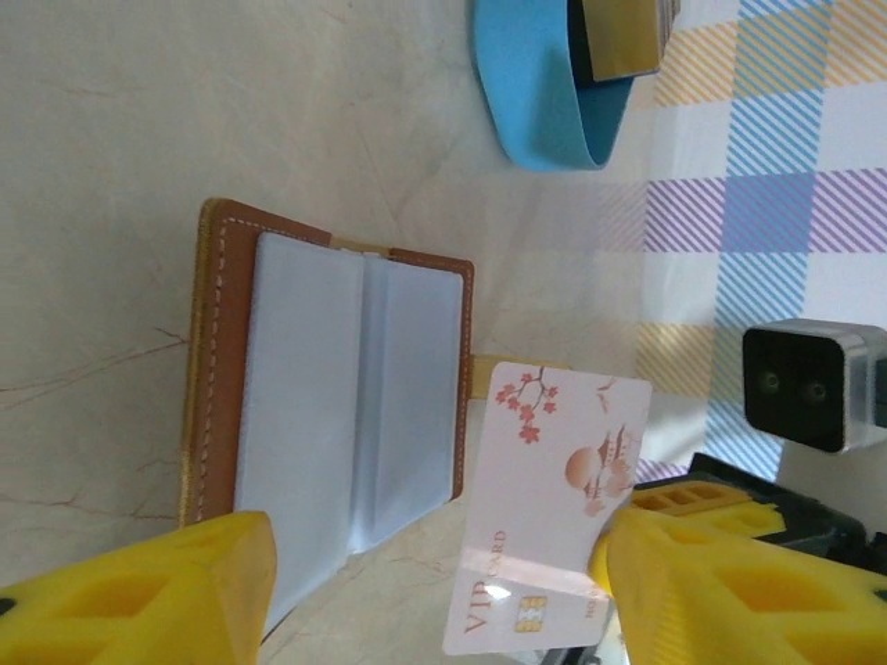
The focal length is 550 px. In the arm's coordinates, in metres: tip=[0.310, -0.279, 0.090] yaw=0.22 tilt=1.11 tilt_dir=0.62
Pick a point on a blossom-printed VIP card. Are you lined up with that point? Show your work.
Blossom-printed VIP card: pixel (561, 430)
Where the gripper would land if lowered vertically: (178, 475)
Offset right in the image ≈ 0.073 m
Offset up in the image ≈ 0.002 m
Image right, in the arm's axes = (cos(yaw), sin(yaw)) = (cos(0.22), sin(0.22)) = (0.976, 0.218)
Image up, in the arm's axes = (-sin(yaw), cos(yaw)) = (-0.218, 0.976)
Move = offset right · image right + offset up · image up = 0.073 · (0.976, 0.218) + 0.002 · (-0.218, 0.976) = (0.071, 0.018) m
Target = tip + move = (0.310, -0.279) + (0.071, 0.018) = (0.381, -0.261) m
Length of the move = √(0.071² + 0.018²) = 0.073 m
Lined up (within 0.02 m)? 0.073 ≥ 0.02, so no
